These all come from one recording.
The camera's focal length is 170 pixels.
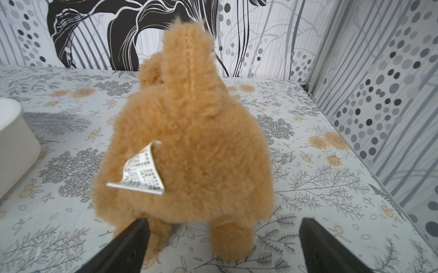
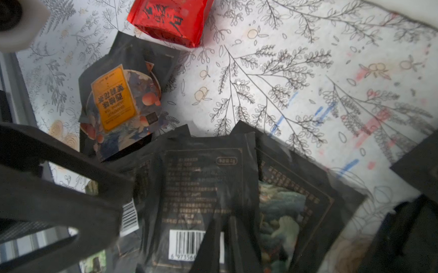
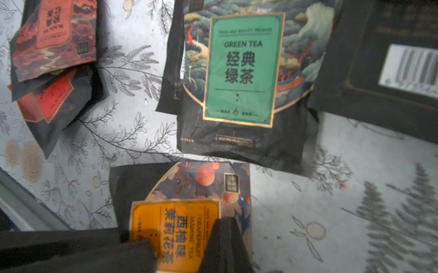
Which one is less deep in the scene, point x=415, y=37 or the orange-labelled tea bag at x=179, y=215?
Point x=415, y=37
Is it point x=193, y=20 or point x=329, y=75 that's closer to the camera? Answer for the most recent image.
Point x=329, y=75
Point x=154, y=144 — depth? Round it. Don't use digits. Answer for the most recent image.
Twelve centimetres
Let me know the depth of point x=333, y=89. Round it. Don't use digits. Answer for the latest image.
Seven centimetres
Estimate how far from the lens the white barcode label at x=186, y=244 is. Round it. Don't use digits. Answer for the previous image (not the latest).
Eleven centimetres
